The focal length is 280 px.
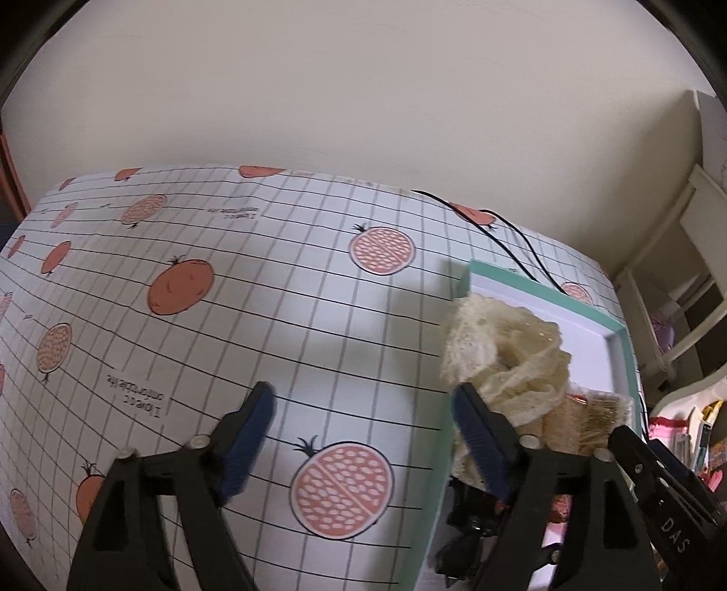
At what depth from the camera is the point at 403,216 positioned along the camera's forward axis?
305mm

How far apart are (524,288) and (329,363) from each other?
0.20 metres

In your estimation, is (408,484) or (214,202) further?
(214,202)

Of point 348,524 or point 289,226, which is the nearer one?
point 348,524

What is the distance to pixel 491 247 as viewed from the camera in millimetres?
300

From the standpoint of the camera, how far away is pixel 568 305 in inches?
9.34

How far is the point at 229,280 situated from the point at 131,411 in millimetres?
142

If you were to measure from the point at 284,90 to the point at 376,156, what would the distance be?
0.530 feet

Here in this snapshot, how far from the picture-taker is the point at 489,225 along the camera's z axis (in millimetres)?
323

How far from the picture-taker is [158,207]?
273mm

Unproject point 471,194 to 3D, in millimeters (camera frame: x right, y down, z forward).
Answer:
(160, -172, 360)

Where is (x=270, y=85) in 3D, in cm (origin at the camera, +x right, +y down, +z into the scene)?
(-12.3, -30.4, 26.6)

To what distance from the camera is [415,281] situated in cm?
25.3

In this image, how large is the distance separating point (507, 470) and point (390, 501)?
0.12 meters

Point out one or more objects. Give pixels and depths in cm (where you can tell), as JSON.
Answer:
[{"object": "lace cloth", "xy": [509, 359]}, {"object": "tray", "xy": [514, 277], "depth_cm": 23.8}, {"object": "fruit-print grid tablecloth", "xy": [227, 318], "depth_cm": 20.6}]

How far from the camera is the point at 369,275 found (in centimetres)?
24.9

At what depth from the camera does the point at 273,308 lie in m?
0.22

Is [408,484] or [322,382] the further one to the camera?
[322,382]
